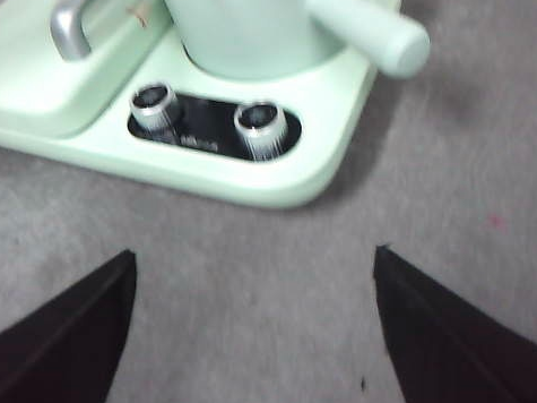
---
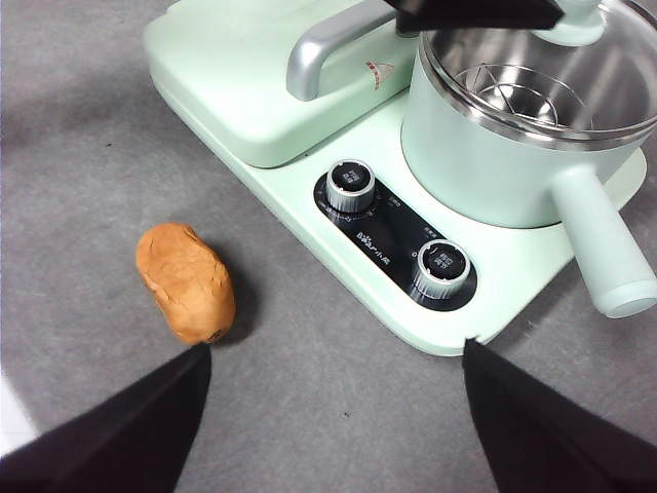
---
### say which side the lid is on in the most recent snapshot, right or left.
Right.

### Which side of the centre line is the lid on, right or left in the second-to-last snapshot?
Left.

